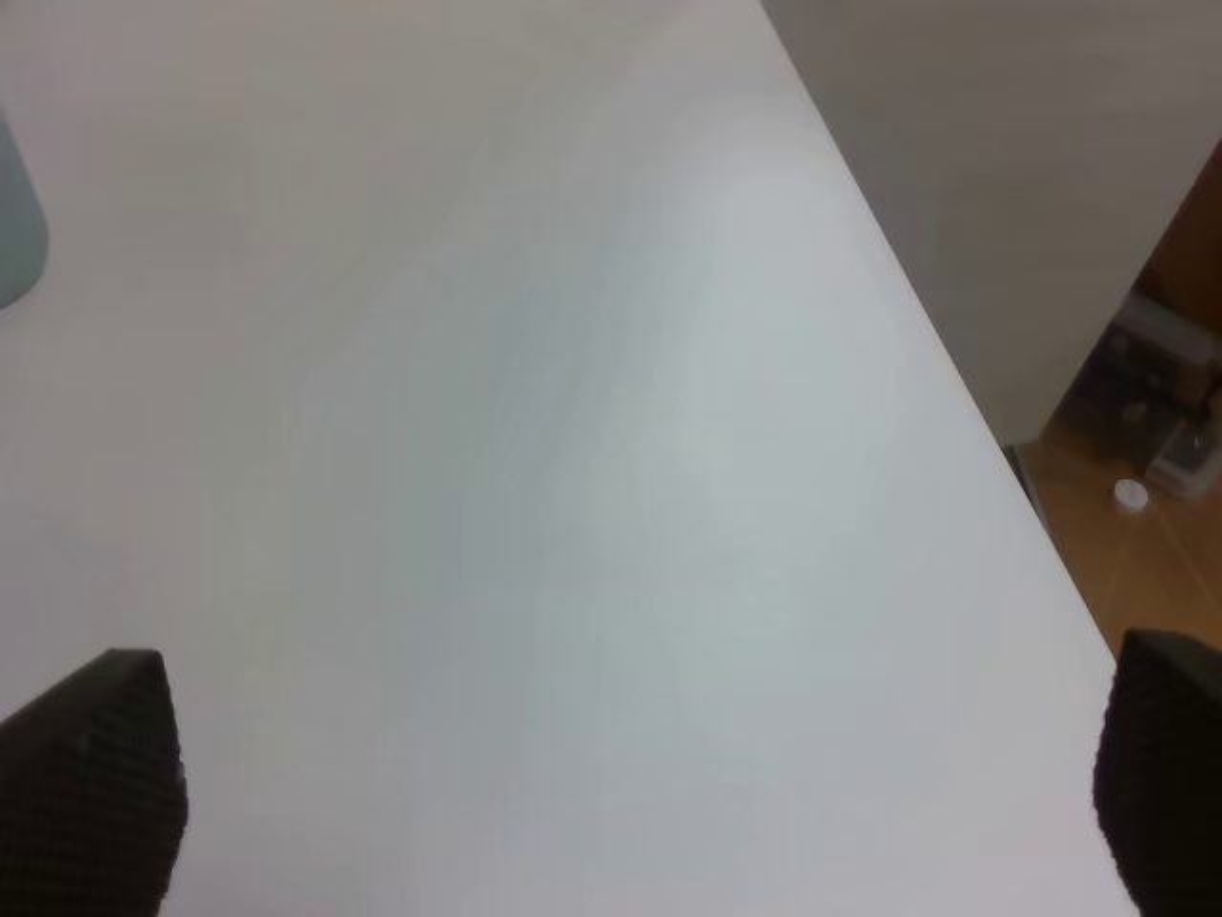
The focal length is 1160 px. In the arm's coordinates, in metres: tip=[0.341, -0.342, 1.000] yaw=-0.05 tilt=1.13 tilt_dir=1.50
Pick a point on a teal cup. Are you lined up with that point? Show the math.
Teal cup: pixel (16, 218)
Spot straight below the gripper: below the picture
Offset right in the picture: about -0.209 m
Offset up in the picture: about 0.311 m
Picture right, in the arm's axes = (cos(yaw), sin(yaw)) = (cos(-0.05), sin(-0.05)) = (0.999, -0.050)
Picture up, in the arm's axes = (-sin(yaw), cos(yaw)) = (0.050, 0.999)
Move = offset right * picture right + offset up * picture up = -0.209 * (0.999, -0.050) + 0.311 * (0.050, 0.999) = (-0.193, 0.321) m
Goal = tip + move = (0.341, -0.342) + (-0.193, 0.321) = (0.148, -0.021) m
Distance to move = sqrt((-0.193)^2 + 0.321^2) = 0.375 m
Lined up (within 0.02 m)? 0.375 >= 0.02, so no
